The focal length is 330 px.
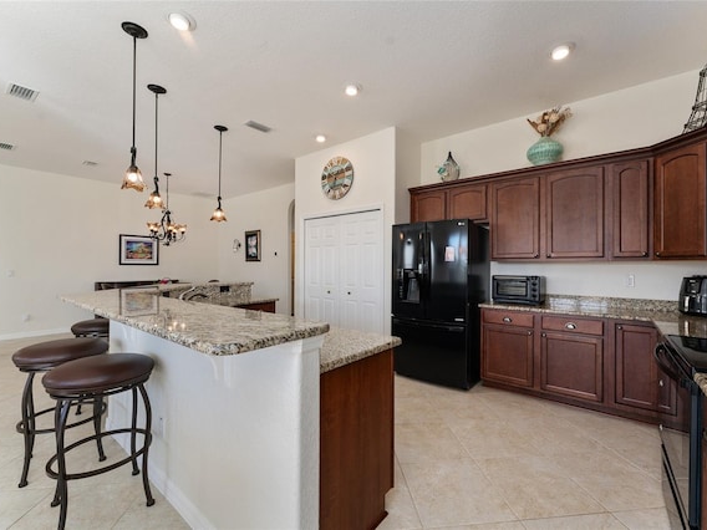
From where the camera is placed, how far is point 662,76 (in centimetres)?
277

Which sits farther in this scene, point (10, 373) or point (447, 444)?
point (10, 373)

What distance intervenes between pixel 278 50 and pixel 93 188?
5807mm

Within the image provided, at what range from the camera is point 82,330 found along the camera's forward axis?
103 inches

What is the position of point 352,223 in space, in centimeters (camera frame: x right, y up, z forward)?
(0, 54, 423)

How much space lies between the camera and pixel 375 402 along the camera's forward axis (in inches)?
59.3

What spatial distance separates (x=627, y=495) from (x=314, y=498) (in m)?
1.80

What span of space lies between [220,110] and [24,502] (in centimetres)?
334

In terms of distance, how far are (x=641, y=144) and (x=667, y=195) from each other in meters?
0.72

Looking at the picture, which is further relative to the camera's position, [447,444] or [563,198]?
[563,198]

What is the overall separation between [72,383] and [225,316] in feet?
2.50

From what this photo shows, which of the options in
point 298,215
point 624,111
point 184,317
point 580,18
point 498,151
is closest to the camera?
point 184,317

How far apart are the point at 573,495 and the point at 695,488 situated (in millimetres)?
675

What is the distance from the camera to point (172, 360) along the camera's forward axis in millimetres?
1753

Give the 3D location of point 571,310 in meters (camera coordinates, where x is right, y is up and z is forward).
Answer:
(1.94, -0.40, 2.83)

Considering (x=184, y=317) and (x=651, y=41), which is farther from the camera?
(x=651, y=41)

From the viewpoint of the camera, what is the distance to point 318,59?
256 cm

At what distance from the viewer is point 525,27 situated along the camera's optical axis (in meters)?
2.20

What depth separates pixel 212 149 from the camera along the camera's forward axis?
15.2 feet

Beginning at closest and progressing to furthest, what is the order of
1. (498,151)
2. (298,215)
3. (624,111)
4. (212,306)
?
(212,306)
(624,111)
(498,151)
(298,215)

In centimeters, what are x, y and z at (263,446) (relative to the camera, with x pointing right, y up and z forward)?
(-34, -68, 123)

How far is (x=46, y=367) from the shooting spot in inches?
72.5

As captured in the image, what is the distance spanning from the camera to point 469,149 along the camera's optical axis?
391 centimetres
